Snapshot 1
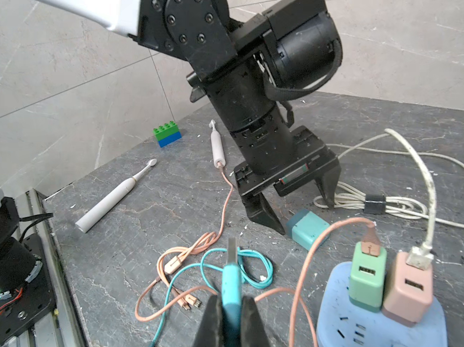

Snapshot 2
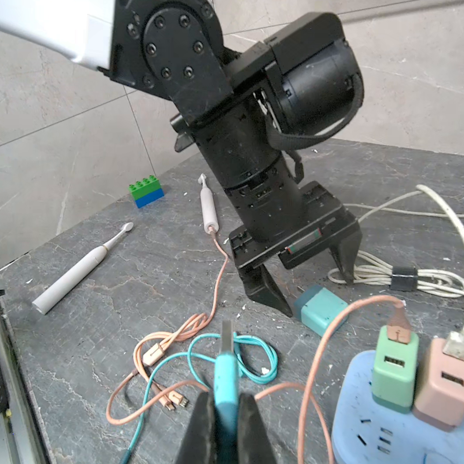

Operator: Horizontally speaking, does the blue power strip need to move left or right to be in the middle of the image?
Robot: Left
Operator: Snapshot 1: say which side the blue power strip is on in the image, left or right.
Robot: Right
